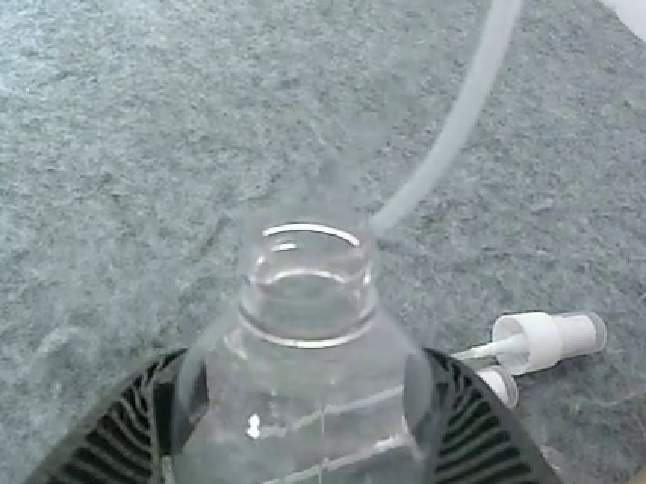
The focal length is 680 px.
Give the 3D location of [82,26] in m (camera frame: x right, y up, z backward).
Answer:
(-0.108, 0.097, -0.308)

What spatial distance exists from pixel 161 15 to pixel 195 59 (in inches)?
1.26

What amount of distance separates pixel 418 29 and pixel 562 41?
0.279 ft

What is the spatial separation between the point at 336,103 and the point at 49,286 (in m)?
0.147

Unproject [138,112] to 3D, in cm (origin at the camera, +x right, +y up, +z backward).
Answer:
(-7.7, 5.4, -28.7)

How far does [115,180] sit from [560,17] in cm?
26.8

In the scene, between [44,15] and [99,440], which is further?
[44,15]

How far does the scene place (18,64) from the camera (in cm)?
29.1

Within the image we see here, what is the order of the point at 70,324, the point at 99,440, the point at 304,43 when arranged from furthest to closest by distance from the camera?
the point at 304,43 > the point at 70,324 > the point at 99,440

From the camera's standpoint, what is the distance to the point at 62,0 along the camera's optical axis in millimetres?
316

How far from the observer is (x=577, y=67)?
1.193 feet

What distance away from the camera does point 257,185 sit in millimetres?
277

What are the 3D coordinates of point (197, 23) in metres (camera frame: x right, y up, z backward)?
(-0.059, 0.103, -0.322)

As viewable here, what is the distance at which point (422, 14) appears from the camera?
1.181 feet

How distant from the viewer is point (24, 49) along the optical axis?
296mm

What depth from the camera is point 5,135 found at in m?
0.270

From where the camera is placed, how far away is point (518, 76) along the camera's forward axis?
34.8cm

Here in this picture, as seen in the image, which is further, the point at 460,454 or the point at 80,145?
the point at 80,145

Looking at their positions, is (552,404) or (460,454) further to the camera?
(552,404)

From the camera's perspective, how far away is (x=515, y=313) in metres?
0.266

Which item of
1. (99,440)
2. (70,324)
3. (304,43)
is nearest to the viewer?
(99,440)

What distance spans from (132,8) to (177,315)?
16.1 centimetres
